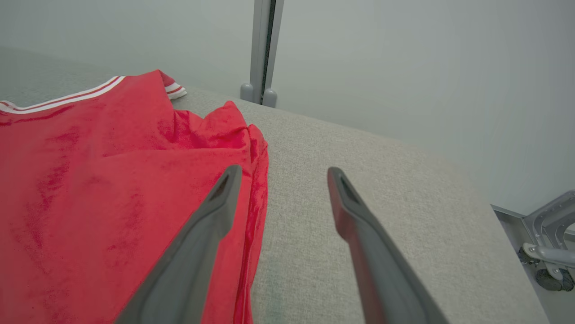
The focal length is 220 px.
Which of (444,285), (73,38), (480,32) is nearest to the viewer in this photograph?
(444,285)

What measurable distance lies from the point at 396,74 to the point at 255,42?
363mm

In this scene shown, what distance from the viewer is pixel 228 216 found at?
8.4 cm

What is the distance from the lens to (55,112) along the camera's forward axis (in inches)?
9.70

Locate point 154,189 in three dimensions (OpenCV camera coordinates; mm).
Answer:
(-115, 26, 190)

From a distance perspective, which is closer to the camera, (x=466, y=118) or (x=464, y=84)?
(x=464, y=84)

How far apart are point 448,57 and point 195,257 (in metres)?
0.64

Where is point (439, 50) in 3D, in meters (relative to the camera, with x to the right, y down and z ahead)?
(0.344, -0.245, 0.482)

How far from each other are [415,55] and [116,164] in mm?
598

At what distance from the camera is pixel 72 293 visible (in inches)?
5.47

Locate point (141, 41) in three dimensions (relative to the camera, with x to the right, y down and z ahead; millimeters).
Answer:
(-407, -331, 601)

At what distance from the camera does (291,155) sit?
28.7cm

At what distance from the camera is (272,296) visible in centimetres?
17.2

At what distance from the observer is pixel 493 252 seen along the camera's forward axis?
244 mm

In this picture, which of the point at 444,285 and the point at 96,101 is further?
the point at 96,101

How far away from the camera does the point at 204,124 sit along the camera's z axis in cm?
23.9

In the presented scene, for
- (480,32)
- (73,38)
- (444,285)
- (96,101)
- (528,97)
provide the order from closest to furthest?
(444,285), (96,101), (480,32), (528,97), (73,38)

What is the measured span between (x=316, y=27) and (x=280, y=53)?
0.351ft

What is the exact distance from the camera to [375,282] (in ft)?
0.20

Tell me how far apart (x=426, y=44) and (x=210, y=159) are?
1.762 ft

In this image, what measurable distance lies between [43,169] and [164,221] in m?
0.13

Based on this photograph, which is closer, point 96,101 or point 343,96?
point 96,101

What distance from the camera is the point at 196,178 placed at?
201mm
